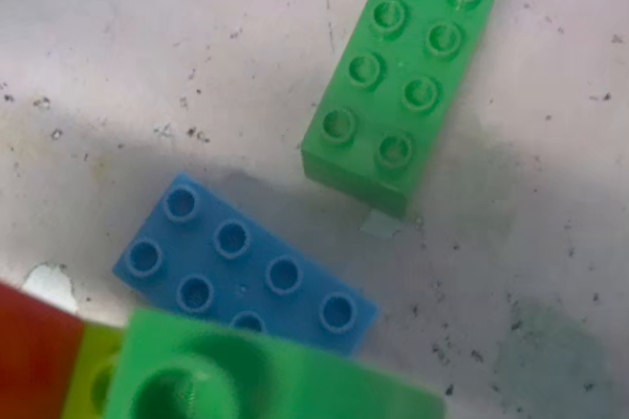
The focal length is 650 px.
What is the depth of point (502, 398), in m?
0.178
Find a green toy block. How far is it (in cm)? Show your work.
Pixel: (390, 95)
Endpoints: (344, 54), (453, 101)
Size in the image = sqrt((453 - 344)^2 + (101 - 54)^2) = 119 px
Actual size: about 3.1 cm
Depth = focal length * actual size / size in the image = 650 * 3.1 / 119 = 16.9 cm
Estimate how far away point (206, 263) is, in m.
0.168
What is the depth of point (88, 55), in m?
0.205
